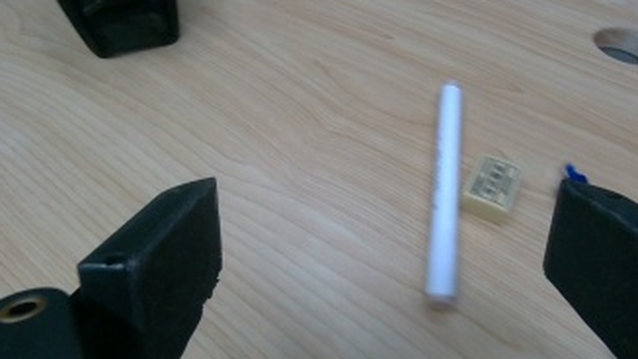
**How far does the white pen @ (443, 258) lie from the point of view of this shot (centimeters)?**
18.1 centimeters

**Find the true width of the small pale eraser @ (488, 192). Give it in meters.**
0.023 meters

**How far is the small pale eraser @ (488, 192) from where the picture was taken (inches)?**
8.0 inches

